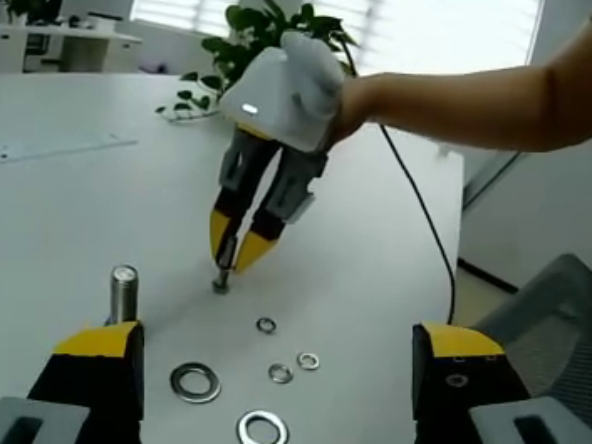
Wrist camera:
<question>Q: distance between pixel column 460, row 267 and pixel column 52, row 262? (Unit: cm) A rough figure will do. Digits only.</question>
<answer>250</answer>
<question>Pixel column 302, row 153 is how far from the camera? (Unit: cm) A rough figure will do. Digits only.</question>
<answer>27</answer>
<question>Can you measure pixel column 364, row 340 to pixel column 217, row 381? (Unit: cm) A rough figure will do. Digits only.</question>
<answer>16</answer>
